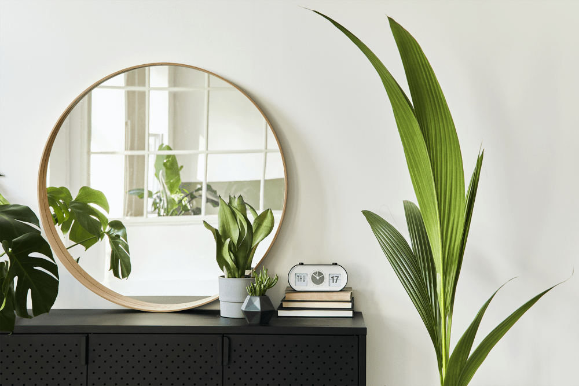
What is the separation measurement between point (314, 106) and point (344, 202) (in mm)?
401

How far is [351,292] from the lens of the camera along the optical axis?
5.04 ft

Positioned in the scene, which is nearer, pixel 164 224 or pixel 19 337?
pixel 19 337

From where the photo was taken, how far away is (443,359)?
4.42 feet

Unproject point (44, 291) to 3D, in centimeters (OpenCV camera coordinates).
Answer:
(-80, 32, 137)

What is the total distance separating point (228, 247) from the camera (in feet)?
4.73

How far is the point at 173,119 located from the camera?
1.68 m

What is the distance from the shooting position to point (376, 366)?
162cm

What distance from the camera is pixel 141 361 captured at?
1372 mm

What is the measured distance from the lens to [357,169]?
1656 mm

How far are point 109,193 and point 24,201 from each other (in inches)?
14.7

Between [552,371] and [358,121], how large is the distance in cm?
120

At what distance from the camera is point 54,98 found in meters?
1.75

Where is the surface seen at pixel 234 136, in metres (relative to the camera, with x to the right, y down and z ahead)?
(-0.22, -0.22, 1.66)

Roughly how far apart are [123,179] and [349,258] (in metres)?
0.95

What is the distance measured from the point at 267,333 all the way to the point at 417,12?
133 cm

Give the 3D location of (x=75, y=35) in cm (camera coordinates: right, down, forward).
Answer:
(-89, -65, 175)

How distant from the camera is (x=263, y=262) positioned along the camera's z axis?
165 cm

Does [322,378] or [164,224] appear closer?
[322,378]

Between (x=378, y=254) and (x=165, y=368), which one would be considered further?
(x=378, y=254)

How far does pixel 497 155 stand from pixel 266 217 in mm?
920
